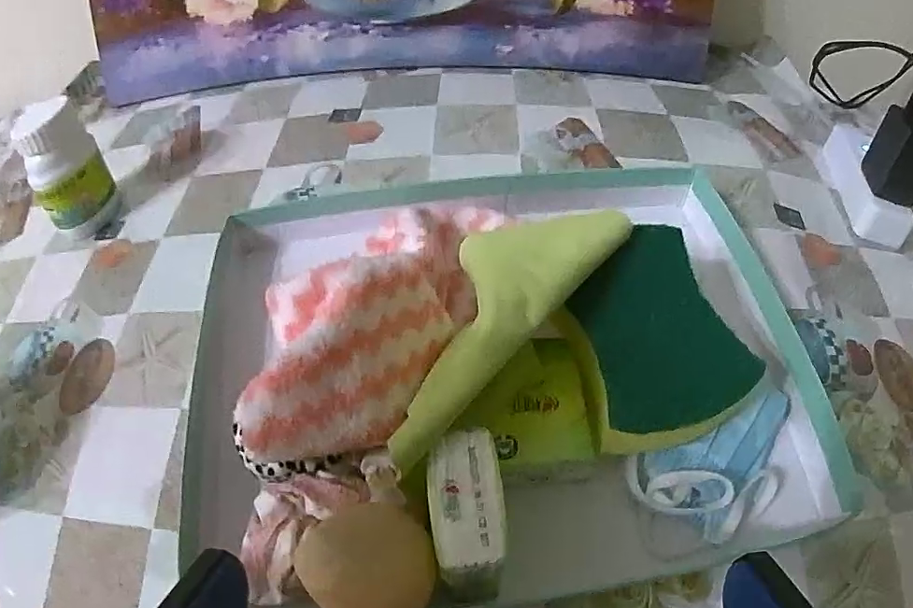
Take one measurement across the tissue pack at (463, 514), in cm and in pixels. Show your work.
Real size ~ 2.4 cm
Endpoints: (429, 518), (505, 510)
Size in pixels = sqrt((505 - 429)**2 + (518 - 510)**2) = 76 px
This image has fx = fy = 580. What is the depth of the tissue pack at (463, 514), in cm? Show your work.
Depth = focal length * real size / size in pixels = 580 * 2.4 / 76 = 18.3 cm
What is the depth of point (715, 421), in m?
0.218
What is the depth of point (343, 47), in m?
0.438
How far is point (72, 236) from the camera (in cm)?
34.5
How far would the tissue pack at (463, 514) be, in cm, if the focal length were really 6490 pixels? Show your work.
Depth = focal length * real size / size in pixels = 6490 * 2.4 / 76 = 204.9 cm
